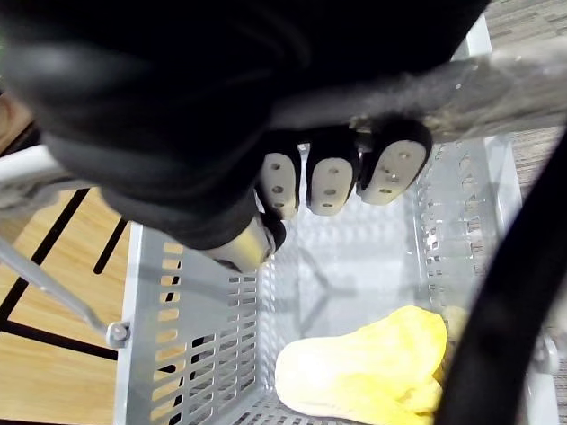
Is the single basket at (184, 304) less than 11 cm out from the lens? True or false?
false
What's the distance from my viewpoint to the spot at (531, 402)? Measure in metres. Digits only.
0.115
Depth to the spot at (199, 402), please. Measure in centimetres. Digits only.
23.6
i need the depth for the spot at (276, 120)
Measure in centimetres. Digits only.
7.5
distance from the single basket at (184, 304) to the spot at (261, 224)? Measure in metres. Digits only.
0.184
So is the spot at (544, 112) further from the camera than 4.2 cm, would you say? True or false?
true
